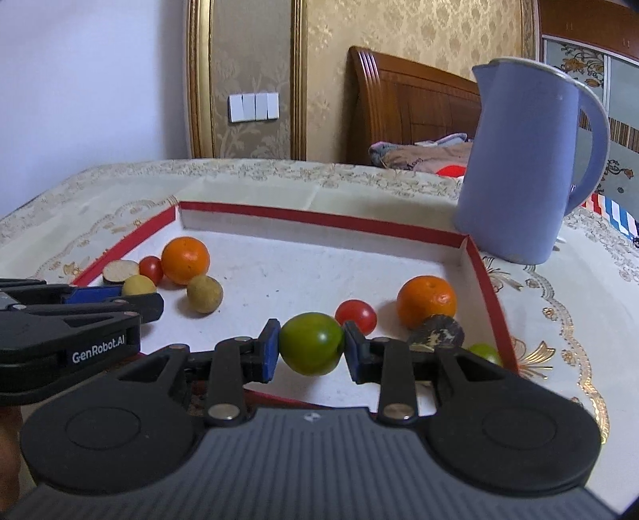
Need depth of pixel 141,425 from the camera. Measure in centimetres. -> 5
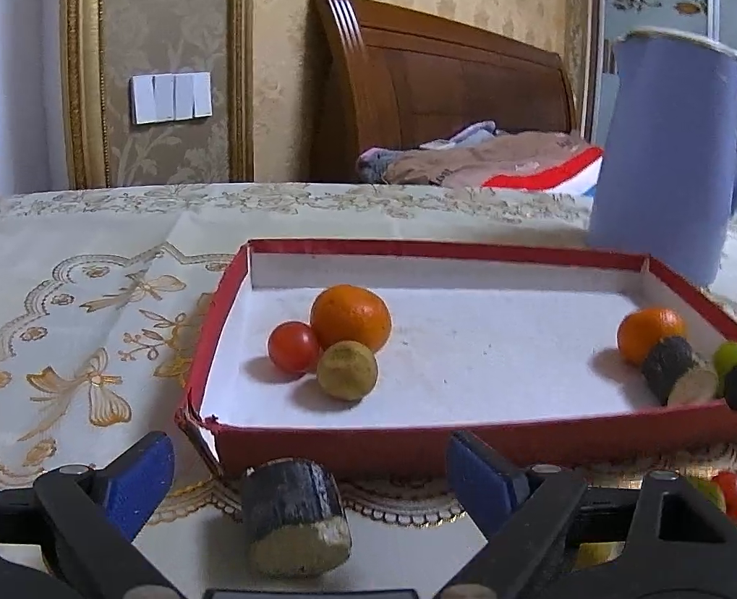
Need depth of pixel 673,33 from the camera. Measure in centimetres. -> 39
